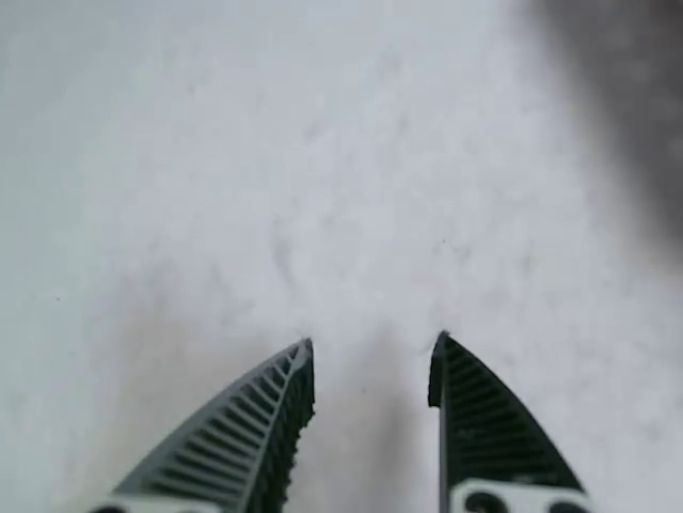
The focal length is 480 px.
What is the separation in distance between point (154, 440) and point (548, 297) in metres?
0.15

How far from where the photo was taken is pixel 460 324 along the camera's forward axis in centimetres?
15.9

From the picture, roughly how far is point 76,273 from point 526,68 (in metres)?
0.21

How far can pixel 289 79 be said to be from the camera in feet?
0.71

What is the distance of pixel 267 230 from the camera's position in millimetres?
195

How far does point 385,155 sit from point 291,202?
0.04m

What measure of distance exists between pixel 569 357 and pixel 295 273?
97mm

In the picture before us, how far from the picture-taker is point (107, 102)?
0.846 ft

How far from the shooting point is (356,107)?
197 millimetres

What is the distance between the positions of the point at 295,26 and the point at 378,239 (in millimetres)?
118

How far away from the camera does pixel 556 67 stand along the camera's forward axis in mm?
175

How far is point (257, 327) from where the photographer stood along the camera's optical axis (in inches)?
7.19

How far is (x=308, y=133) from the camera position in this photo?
0.20 m

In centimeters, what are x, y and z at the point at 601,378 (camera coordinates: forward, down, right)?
(14.1, 3.5, 7.6)

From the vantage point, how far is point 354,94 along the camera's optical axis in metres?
0.20

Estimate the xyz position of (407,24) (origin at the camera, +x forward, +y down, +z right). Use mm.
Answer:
(201, -97, 28)

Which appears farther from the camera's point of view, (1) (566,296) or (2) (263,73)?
(2) (263,73)

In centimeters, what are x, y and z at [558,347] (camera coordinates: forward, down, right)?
(14.7, 2.8, 6.6)

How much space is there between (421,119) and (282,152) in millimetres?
60

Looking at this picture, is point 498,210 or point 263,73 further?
point 263,73

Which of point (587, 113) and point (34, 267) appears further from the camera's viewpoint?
point (34, 267)
